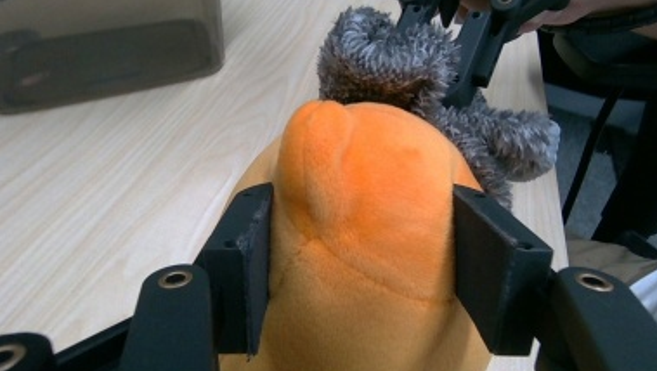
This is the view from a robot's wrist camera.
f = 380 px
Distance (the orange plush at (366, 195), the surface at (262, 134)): 0.221 m
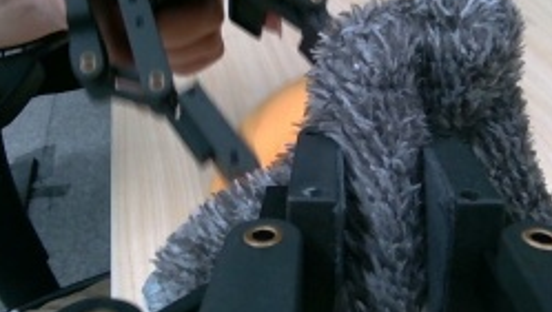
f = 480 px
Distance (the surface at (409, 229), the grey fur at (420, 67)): 0.027 m
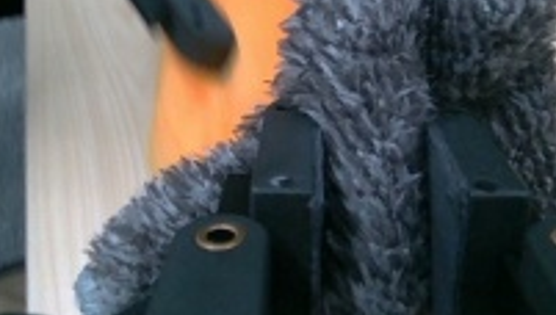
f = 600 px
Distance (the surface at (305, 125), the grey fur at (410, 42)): 0.019 m
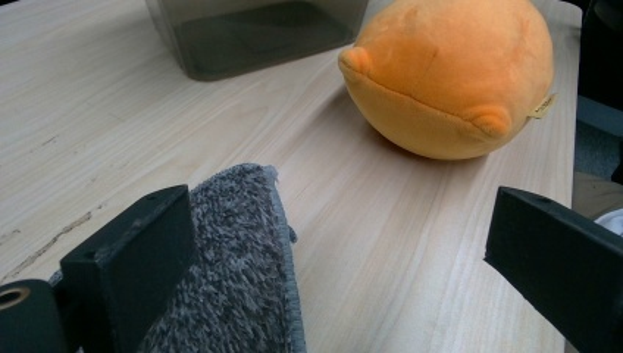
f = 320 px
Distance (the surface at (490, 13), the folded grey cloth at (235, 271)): 0.193 m
